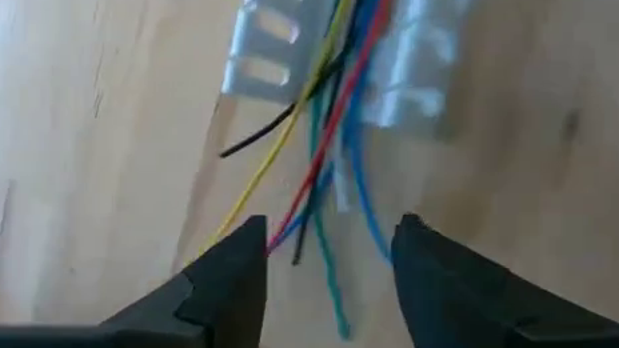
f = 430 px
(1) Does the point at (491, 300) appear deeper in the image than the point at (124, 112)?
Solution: No.
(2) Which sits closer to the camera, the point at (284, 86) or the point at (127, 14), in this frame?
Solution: Depth-wise, of the point at (284, 86) and the point at (127, 14), the nearer is the point at (284, 86).
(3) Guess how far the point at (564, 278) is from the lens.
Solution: The distance between the lens and the point at (564, 278) is 12.4 cm.
